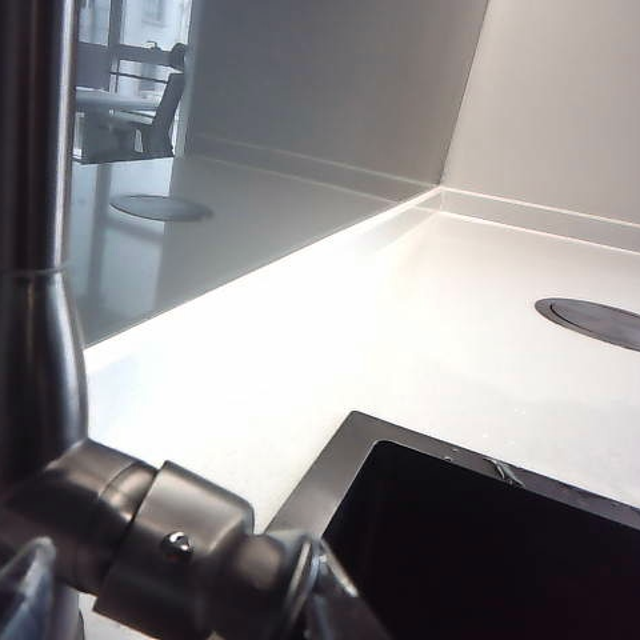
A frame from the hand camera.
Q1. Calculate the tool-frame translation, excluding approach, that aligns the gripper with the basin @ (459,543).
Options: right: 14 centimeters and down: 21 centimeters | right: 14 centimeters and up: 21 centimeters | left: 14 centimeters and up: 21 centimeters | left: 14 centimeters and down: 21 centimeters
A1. right: 14 centimeters and down: 21 centimeters

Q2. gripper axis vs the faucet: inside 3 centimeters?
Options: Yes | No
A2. No

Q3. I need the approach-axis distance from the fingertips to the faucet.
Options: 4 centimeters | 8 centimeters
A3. 4 centimeters

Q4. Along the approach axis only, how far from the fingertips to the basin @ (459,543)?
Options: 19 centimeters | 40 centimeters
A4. 19 centimeters

